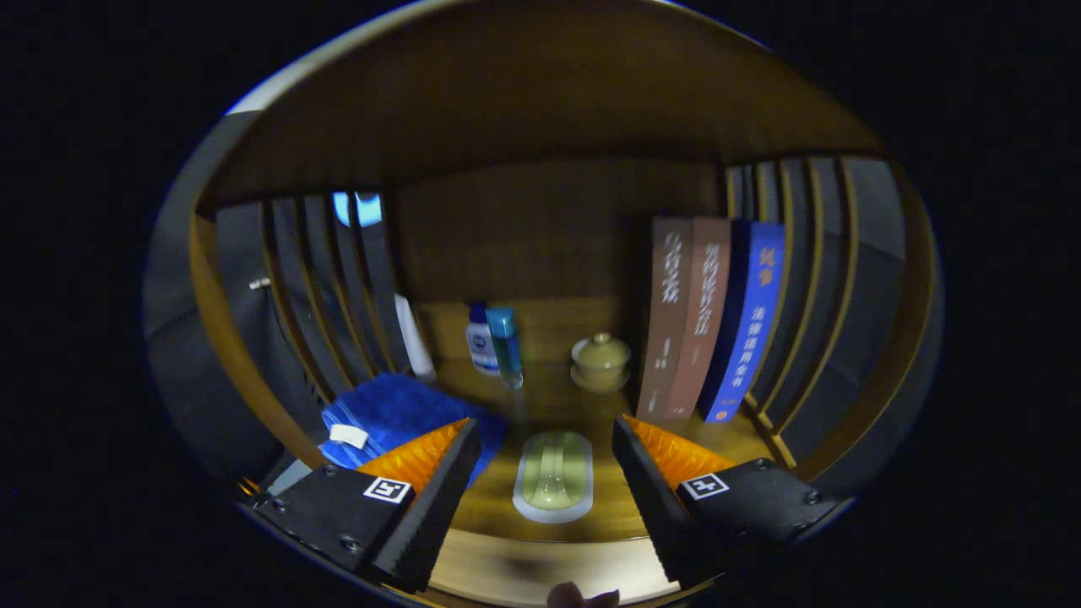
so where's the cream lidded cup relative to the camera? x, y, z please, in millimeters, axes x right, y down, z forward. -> (69, 68, 345)
